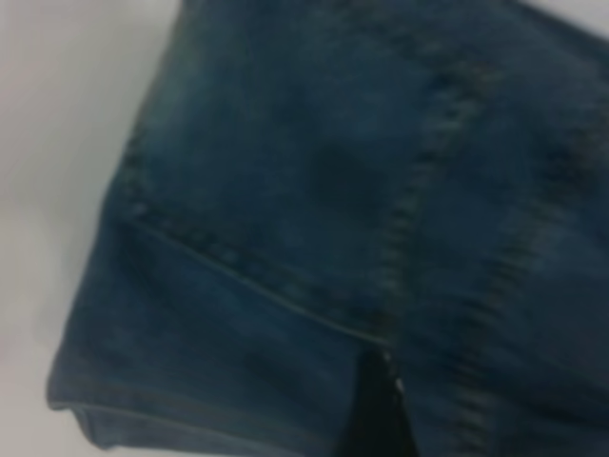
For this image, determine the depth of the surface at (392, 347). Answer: Roughly 25 cm.
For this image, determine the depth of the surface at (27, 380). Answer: Roughly 28 cm.
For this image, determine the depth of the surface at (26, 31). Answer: Roughly 28 cm.
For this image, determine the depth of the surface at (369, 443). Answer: Roughly 9 cm.
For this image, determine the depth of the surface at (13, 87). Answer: Roughly 28 cm.
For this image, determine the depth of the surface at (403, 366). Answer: Roughly 25 cm.
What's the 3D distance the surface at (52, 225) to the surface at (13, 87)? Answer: Around 7 cm, point to point.
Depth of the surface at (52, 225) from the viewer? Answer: Roughly 28 cm.
